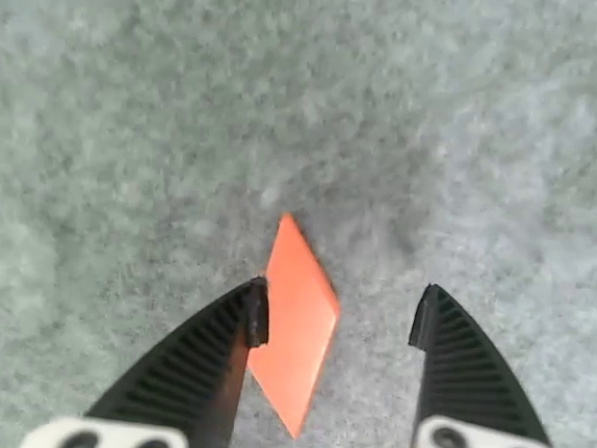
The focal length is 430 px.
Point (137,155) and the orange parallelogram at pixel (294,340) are 3.0 inches apart.
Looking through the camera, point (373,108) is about 5.1 inches away.
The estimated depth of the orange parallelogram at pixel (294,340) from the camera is 5.5 inches.
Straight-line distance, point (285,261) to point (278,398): 1.9 inches.
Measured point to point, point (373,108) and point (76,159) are 3.7 inches apart.
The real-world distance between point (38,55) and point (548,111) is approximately 6.0 inches.
